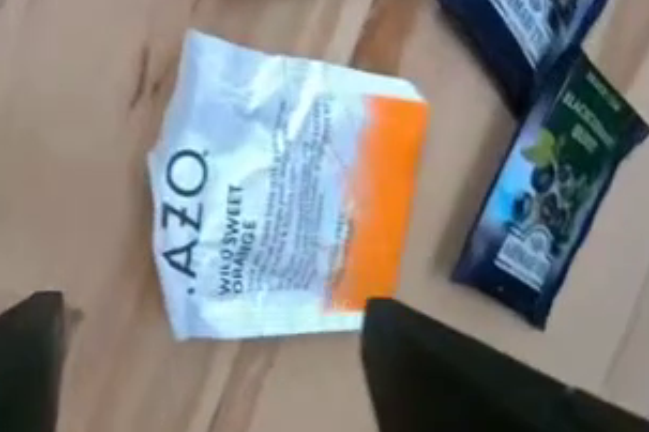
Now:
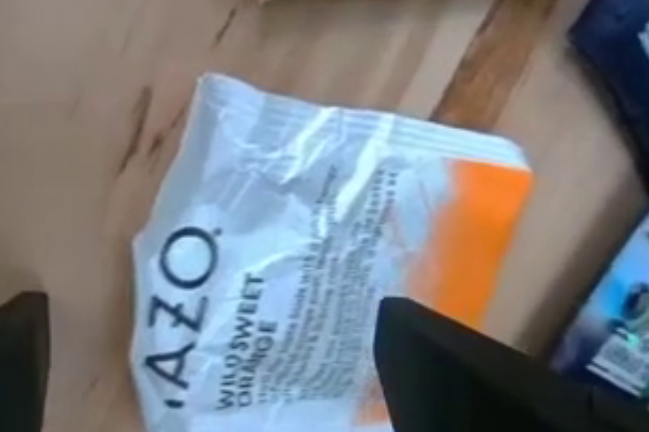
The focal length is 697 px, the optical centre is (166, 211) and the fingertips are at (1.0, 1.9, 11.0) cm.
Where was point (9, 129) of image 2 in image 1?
[54, 78]
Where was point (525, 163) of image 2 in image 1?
[421, 97]
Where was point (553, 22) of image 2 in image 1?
out of view
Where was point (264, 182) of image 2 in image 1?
[236, 112]
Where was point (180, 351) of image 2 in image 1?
[188, 246]
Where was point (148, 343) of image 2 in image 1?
[164, 240]
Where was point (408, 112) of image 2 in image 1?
[331, 59]
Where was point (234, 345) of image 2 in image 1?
[226, 240]
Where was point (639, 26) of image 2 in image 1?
out of view
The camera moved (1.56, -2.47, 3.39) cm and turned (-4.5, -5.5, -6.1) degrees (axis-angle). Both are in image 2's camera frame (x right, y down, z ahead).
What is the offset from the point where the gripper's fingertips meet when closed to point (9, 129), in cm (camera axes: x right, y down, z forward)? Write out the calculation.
Match in image 1: (54, 78)
Lens distortion: small
With the camera's turn undone = (54, 78) rotated by (4.5, 5.5, 6.1) degrees = (138, 14)
Parallax in x = 138 - 9 = 129 px
Pixels from centre = 138 - 166 = -28 px
Depth = (focal length · move right - pixels from centre · move ahead) / parallax = (697 · 1.56 - (-28) · 3.39) / 129 = (1087.32 - (-94.92)) / 129 = 1182.24 / 129 = 9.2 cm
Right of the camera = (x - centre x) · depth / focal length = (9 - 166) · 9.2 / 697 = -2.1 cm
Down from the camera = (y - centre y) · depth / focal length = (129 - 211) · 9.2 / 697 = -1.1 cm
Offset = (right, down, depth) - fingertips = (-2.1, -1.1, 9.2) - (1.0, 1.9, 11.0) = (-3.1, -3.0, -1.8) cm
Between the fingers? no
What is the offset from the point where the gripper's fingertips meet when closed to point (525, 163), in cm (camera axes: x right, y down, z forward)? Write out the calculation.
Match in image 1: (421, 97)
Lens distortion: small
With the camera's turn undone = (421, 97) rotated by (4.5, 5.5, 6.1) degrees = (519, 67)
Parallax in y = 67 - 163 = -96 px
Pixels from centre = 67 - 211 = -144 px
Depth = (focal length · move down - pixels from centre · move ahead) / parallax = (697 · (-2.47) - (-144) · 3.39) / (-96) = (-1721.59 - (-488.16)) / (-96) = -1233.43 / (-96) = 12.8 cm
Right of the camera = (x - centre x) · depth / focal length = (525 - 166) · 12.8 / 697 = 6.6 cm
Down from the camera = (y - centre y) · depth / focal length = (163 - 211) · 12.8 / 697 = -0.9 cm
Offset = (right, down, depth) - fingertips = (6.6, -0.9, 12.8) - (1.0, 1.9, 11.0) = (5.6, -2.8, 1.8) cm
Between the fingers? no
